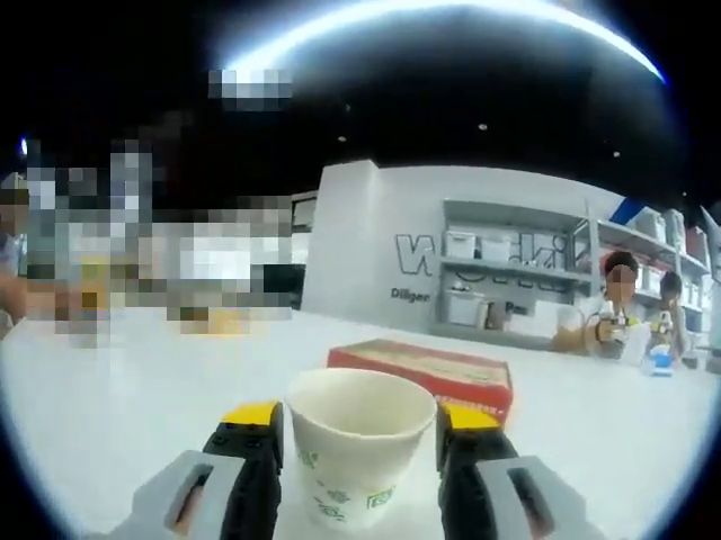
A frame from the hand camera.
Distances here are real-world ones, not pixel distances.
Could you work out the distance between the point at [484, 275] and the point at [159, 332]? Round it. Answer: Just about 2.7 m.
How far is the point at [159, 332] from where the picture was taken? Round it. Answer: It's 0.3 m away.
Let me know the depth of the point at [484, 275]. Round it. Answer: 2.4 m from the camera.
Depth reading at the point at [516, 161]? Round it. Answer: 2.1 m or so.
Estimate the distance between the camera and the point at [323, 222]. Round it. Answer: Roughly 3.0 m from the viewpoint.
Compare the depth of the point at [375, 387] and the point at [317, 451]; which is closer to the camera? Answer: Going with the point at [317, 451].
